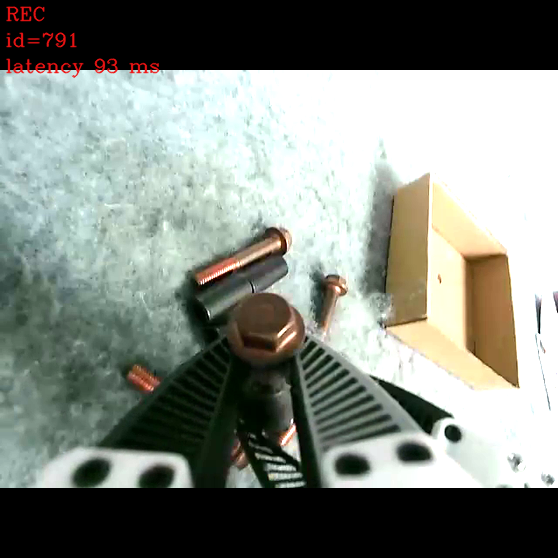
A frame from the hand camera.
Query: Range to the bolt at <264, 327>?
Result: ~10.8 centimeters
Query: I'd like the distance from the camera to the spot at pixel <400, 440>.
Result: ~7.7 centimeters
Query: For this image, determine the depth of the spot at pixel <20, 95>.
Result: ~18.1 centimeters
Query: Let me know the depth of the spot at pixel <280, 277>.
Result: ~23.8 centimeters
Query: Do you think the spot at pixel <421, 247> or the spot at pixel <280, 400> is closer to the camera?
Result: the spot at pixel <280, 400>
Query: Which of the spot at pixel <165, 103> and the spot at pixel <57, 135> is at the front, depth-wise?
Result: the spot at pixel <57, 135>
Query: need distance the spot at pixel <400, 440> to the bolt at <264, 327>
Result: ~4.5 centimeters
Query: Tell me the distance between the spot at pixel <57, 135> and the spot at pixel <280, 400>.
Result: ~16.3 centimeters
